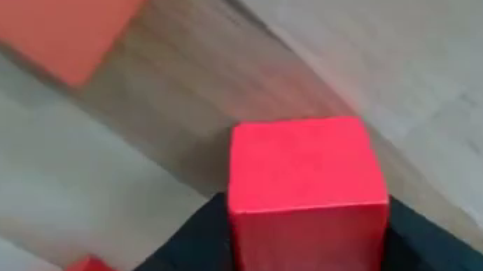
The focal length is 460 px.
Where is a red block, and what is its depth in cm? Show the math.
Location: (307, 190)
Endpoints: (237, 253), (381, 245)
Size in pixels = sqrt((381 - 237)^2 + (253 - 245)^2) = 144 px
Physical size: about 2.8 cm
Distance = focal length * physical size / size in pixels = 460 * 2.8 / 144 = 8.9 cm
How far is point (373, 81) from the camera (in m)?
0.104
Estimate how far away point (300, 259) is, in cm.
8.9
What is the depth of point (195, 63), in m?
0.102
